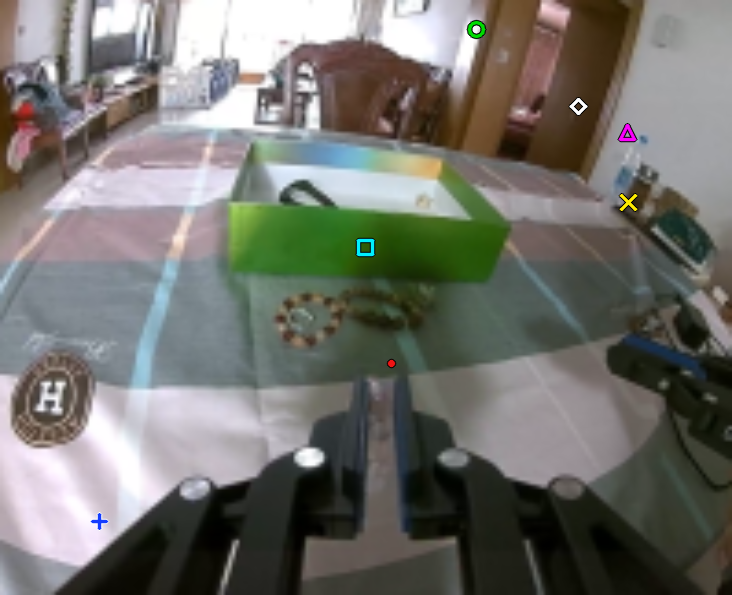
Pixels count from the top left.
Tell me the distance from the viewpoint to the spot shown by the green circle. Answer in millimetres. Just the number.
1863
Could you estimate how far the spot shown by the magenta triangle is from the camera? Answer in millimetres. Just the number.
968
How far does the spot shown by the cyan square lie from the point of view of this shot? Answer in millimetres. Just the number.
339
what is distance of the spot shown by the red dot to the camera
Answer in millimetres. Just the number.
283
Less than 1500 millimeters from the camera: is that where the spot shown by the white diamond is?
no
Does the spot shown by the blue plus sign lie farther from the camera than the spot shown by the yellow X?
no
